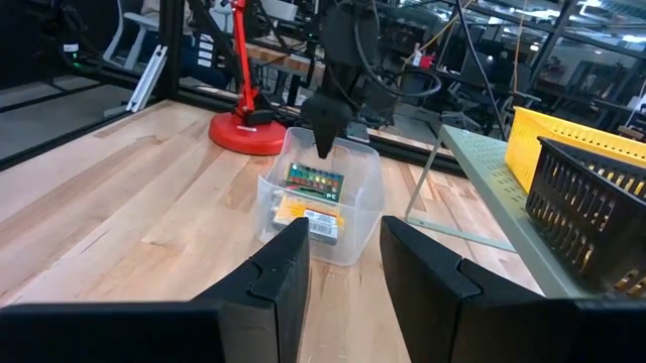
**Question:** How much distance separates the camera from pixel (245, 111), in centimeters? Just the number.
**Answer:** 58.2

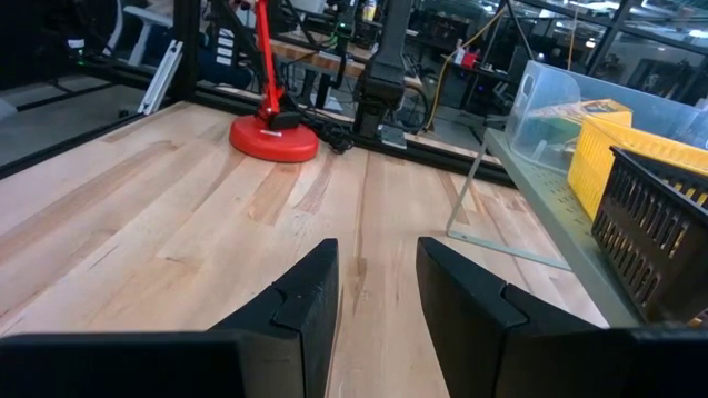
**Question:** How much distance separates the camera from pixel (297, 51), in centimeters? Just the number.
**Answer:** 156.5

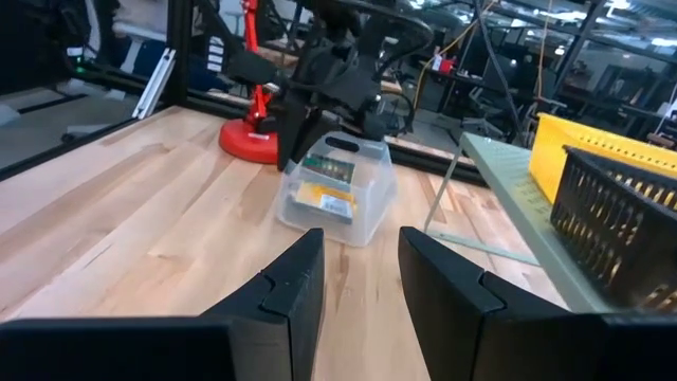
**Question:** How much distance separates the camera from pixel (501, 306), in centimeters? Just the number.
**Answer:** 6.1

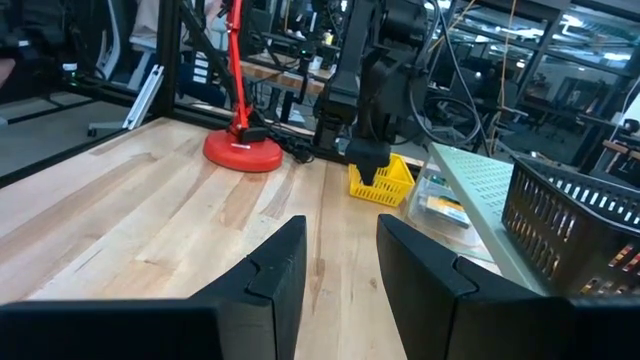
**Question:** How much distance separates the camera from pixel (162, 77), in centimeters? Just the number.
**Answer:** 67.3

